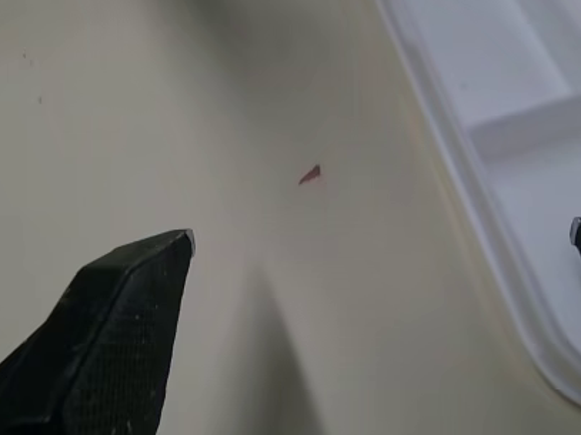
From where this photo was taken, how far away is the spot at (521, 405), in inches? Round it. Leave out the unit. 4
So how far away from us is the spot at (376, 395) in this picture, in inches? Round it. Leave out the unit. 5
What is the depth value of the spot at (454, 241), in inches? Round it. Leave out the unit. 5
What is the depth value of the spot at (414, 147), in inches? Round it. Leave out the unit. 6
